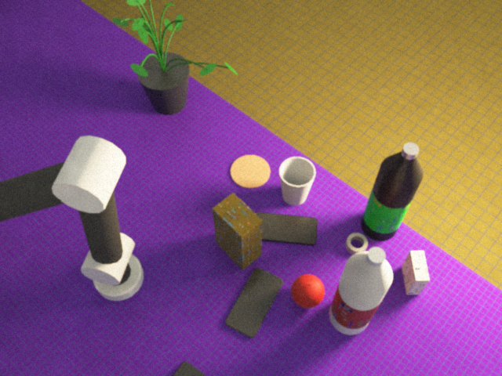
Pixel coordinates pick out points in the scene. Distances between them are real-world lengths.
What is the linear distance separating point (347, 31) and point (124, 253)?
1928mm

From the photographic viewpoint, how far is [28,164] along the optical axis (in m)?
1.389

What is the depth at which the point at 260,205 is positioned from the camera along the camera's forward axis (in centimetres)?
131.9

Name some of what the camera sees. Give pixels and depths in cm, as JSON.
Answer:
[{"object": "box", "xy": [238, 230], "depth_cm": 109.1}]

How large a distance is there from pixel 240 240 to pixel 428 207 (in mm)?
1225

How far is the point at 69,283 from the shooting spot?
3.974ft

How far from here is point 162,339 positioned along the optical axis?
1.141m

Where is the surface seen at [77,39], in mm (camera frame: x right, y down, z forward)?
(-537, -459, 1639)

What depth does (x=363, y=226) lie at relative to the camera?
1.267 meters

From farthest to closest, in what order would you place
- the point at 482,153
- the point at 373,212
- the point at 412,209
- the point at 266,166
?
the point at 482,153 > the point at 412,209 > the point at 266,166 > the point at 373,212

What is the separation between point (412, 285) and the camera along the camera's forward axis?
1.147 m

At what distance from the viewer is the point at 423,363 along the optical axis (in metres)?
1.112

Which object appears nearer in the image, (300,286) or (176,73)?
(300,286)

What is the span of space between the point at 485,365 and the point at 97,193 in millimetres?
867

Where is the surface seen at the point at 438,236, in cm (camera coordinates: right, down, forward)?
(71.6, 18.7, 202.2)

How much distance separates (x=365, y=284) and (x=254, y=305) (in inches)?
12.52

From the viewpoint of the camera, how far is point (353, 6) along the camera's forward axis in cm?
273.1

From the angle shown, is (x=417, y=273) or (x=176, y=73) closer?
(x=417, y=273)
